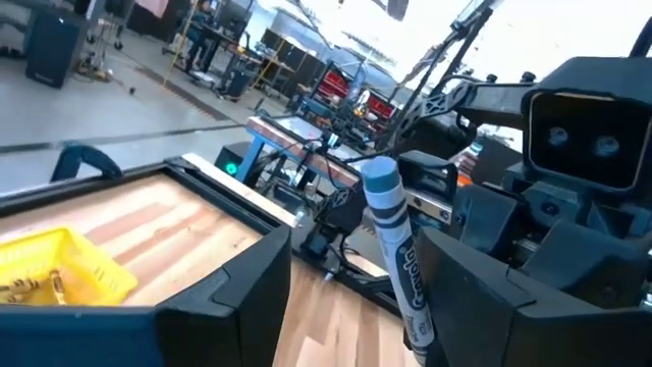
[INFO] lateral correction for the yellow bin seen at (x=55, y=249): left
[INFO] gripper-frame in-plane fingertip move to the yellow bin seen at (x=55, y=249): left by 31cm, down by 13cm
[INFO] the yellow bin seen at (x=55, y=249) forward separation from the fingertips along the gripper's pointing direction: 22cm
